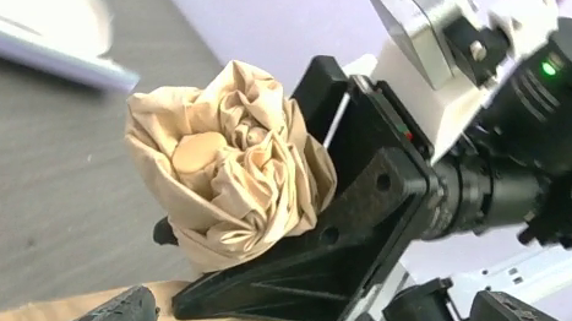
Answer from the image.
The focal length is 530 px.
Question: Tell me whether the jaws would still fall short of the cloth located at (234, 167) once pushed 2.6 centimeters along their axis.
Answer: Yes

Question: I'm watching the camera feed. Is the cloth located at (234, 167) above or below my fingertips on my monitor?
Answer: Above

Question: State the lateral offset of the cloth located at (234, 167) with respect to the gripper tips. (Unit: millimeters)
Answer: Left: 32 millimeters

